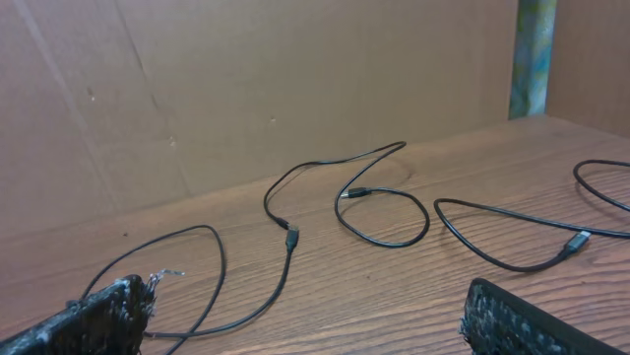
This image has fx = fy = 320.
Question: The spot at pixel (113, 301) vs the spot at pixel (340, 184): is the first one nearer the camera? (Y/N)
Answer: Y

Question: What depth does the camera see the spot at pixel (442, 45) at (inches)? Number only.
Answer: 22.7

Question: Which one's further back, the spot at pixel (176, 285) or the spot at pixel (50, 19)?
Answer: spot at pixel (50, 19)

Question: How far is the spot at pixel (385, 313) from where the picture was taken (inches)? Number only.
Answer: 11.9

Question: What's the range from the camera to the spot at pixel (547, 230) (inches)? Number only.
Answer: 13.9

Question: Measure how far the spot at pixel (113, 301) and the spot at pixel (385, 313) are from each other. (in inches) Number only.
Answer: 10.7

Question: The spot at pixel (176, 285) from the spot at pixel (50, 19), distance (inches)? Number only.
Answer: 18.1

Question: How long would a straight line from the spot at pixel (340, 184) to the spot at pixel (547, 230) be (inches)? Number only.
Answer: 11.7

